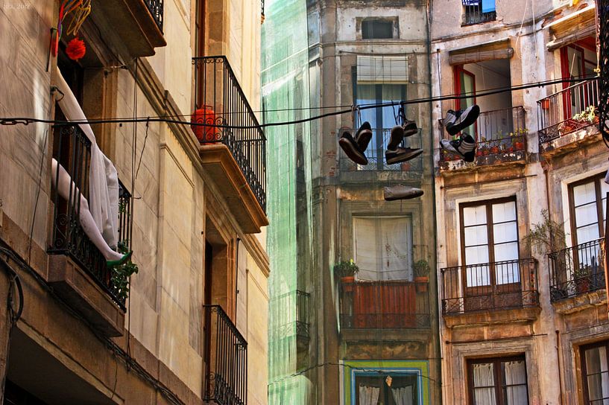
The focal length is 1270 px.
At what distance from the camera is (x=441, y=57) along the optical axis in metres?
28.6

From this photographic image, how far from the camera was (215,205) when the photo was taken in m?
14.7

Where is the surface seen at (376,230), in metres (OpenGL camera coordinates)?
(1.58, -0.61, -27.80)

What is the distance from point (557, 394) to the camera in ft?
83.6

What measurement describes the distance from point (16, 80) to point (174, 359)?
14.4ft

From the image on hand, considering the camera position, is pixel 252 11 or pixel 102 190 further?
pixel 252 11

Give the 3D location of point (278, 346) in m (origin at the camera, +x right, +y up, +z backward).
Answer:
(-0.51, -2.85, -25.05)

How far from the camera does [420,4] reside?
29.2 metres

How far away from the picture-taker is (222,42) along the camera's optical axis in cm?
1548

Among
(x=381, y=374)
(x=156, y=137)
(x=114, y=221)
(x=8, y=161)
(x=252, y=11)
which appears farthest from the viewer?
(x=381, y=374)

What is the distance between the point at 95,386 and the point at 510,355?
57.5ft

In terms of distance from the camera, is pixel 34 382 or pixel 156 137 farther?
pixel 156 137

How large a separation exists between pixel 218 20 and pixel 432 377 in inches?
510

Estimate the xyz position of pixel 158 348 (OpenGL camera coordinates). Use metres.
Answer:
(-1.36, -1.36, -11.83)

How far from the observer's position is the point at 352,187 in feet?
90.8

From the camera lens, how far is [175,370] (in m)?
12.4

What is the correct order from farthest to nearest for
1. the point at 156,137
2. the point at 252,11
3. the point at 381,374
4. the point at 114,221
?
1. the point at 381,374
2. the point at 252,11
3. the point at 156,137
4. the point at 114,221

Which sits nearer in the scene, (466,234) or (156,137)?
(156,137)

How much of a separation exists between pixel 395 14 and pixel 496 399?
9122 mm

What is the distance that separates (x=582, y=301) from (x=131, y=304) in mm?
15490

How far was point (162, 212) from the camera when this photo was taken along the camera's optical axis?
40.3ft

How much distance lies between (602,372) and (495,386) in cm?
235

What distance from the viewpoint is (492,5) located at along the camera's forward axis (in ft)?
94.2
